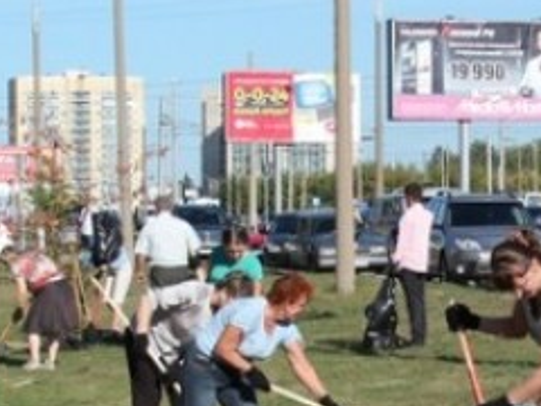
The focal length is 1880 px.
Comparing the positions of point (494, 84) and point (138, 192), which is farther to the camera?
point (494, 84)

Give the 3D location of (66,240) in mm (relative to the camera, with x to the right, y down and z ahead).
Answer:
(-2619, 478, 24132)

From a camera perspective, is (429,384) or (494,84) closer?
(429,384)

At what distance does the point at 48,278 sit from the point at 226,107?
181 feet

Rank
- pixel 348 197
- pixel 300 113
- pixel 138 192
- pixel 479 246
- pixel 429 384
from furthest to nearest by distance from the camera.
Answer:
pixel 300 113, pixel 138 192, pixel 479 246, pixel 348 197, pixel 429 384

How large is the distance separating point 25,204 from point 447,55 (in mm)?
37851

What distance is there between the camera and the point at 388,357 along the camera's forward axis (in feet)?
61.4

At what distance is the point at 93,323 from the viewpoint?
22569mm

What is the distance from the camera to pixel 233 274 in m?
10.8

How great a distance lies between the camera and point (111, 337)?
22453mm

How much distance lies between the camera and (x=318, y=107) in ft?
257

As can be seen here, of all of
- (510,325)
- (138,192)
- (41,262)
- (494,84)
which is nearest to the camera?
(510,325)

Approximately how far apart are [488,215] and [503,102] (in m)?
27.7

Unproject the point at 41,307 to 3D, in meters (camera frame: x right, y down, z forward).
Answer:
(-2.33, 1.07, 19.10)

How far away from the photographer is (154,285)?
1497 centimetres

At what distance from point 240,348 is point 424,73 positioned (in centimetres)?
5529

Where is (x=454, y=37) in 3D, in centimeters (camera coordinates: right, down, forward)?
(631, -569, 6462)

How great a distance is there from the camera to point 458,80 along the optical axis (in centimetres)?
6495

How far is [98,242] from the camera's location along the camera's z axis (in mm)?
27442

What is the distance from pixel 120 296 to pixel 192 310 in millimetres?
9674

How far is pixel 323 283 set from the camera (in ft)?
110

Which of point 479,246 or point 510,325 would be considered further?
point 479,246

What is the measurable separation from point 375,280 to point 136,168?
42.3ft
